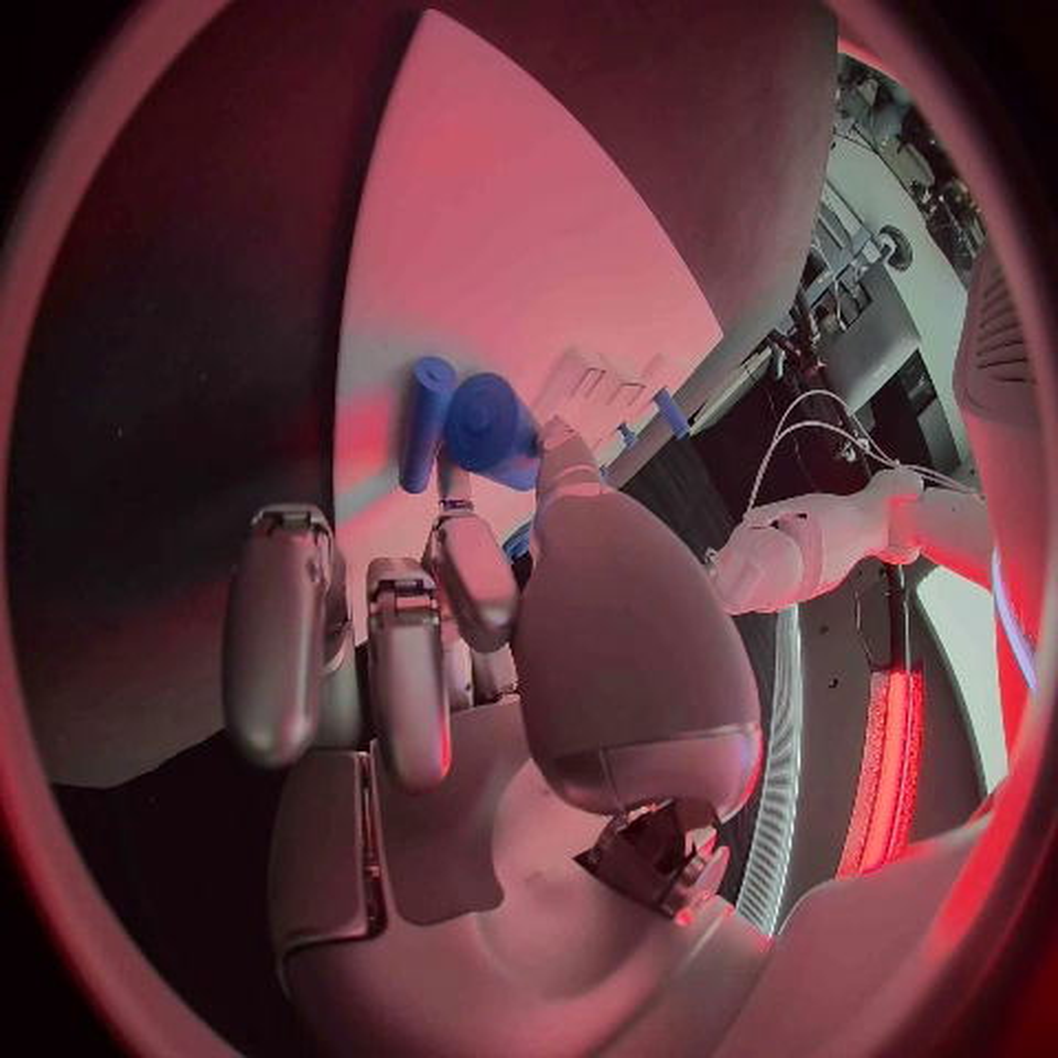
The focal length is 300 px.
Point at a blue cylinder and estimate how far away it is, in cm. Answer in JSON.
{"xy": [430, 375], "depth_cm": 8.8}
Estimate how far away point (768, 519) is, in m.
0.298
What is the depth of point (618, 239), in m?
0.096
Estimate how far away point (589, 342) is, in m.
0.146
